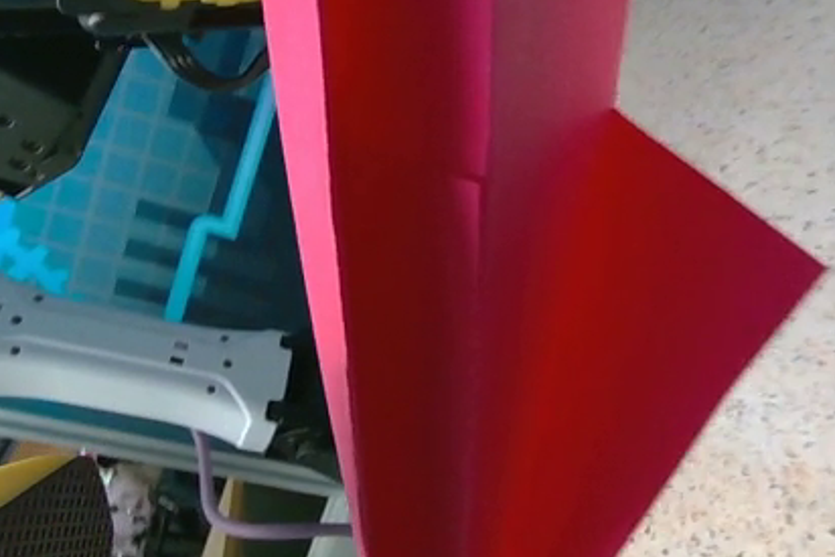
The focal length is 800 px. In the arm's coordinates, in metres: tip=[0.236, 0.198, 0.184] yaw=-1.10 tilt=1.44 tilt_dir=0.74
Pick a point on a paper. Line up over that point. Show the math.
Paper: pixel (475, 215)
Going straight down, the gripper lands: right of the picture
Offset right in the picture ≈ 0.026 m (as if seen from straight overhead; perspective puts the point's pixel left of the landing spot)
Offset up in the picture ≈ 0.017 m
Picture right, in the arm's axes = (cos(yaw), sin(yaw)) = (cos(-1.10), sin(-1.10)) = (0.454, -0.891)
Picture up, in the arm's axes = (-sin(yaw), cos(yaw)) = (0.891, 0.454)
Move = offset right × picture right + offset up × picture up = 0.026 × (0.454, -0.891) + 0.017 × (0.891, 0.454) = (0.027, -0.015) m
Target = tip + move = (0.236, 0.198) + (0.027, -0.015) = (0.263, 0.183) m
Distance to move = √(0.027² + (-0.015)²) = 0.031 m
Lined up before the move (within 0.02 m)? 0.031 ≥ 0.02, so no
